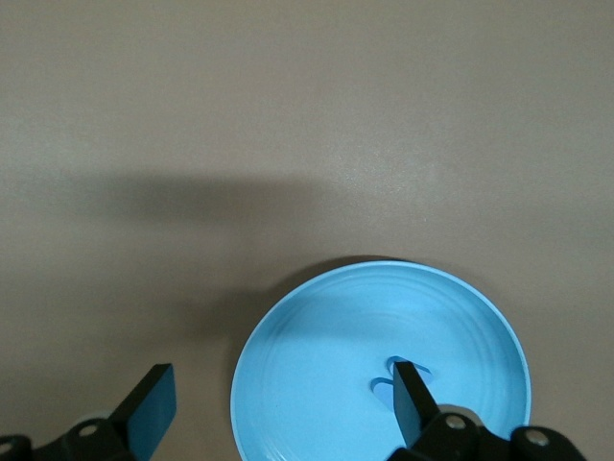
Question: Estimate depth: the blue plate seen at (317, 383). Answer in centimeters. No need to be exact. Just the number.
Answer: 26

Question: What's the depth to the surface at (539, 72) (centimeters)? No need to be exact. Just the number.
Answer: 24

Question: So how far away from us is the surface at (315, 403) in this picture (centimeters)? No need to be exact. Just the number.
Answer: 26

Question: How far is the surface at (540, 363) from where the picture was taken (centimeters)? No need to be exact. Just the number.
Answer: 27

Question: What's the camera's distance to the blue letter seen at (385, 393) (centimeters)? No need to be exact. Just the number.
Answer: 25

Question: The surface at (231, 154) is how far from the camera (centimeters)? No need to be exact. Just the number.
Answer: 25

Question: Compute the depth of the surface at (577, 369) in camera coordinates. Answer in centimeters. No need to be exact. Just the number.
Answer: 27

